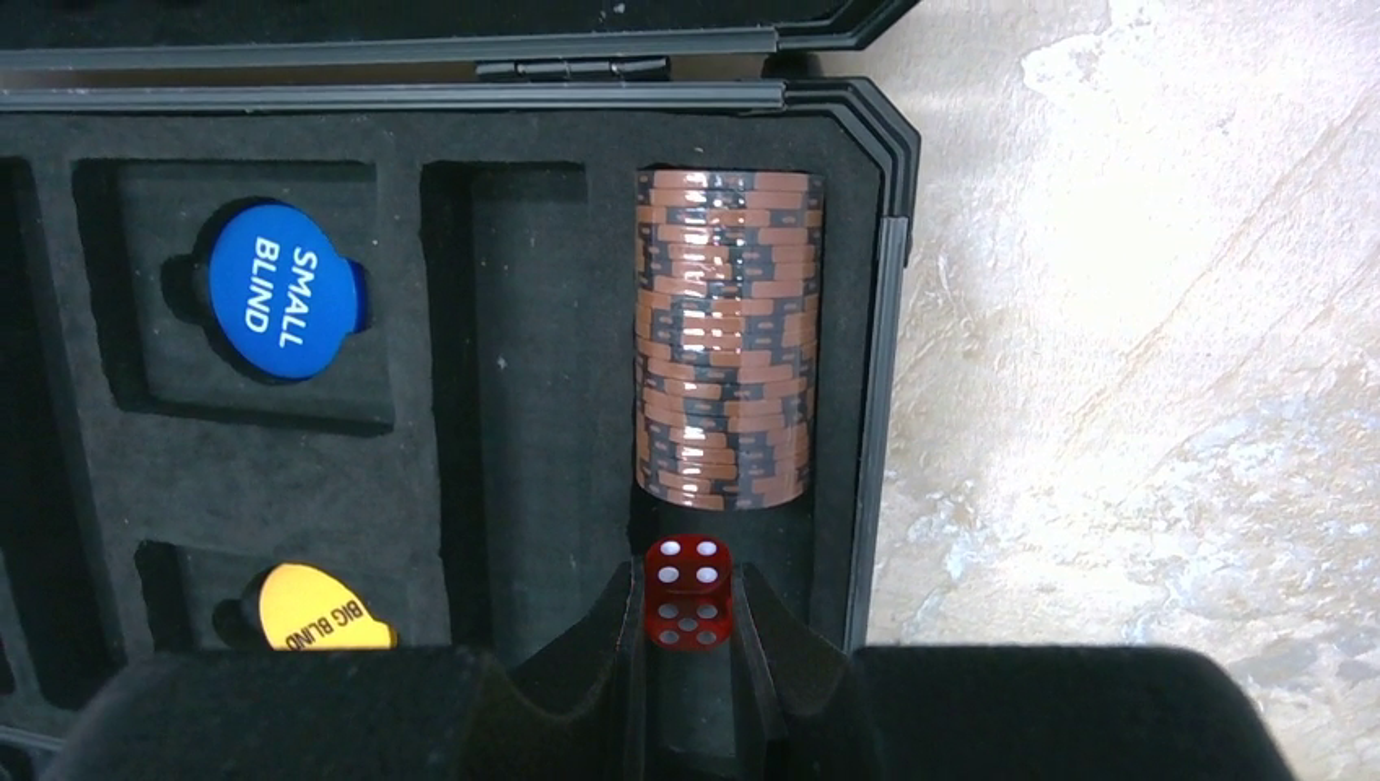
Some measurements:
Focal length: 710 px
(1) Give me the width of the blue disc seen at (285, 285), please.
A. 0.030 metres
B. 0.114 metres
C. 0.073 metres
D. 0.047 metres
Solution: D
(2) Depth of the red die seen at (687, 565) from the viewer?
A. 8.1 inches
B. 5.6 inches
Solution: B
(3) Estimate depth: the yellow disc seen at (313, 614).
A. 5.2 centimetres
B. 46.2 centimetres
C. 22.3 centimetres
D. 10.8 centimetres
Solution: C
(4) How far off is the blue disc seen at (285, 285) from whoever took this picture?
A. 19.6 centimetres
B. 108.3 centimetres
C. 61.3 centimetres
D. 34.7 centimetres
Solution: A
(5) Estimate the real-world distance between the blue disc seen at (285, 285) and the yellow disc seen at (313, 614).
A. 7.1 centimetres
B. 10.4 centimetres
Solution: B
